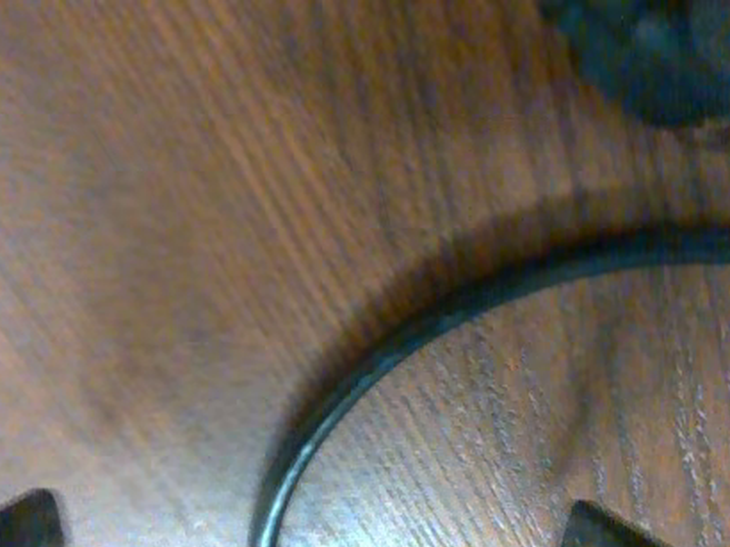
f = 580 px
Is the gap between the fingertips and the plug near (675, 56) smaller than 2 inches? (yes/no)
=> no
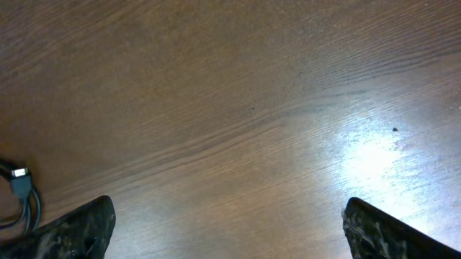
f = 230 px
Is the gap between the fingertips and the plug near (21, 179) smaller than 26 inches? (yes/no)
=> yes
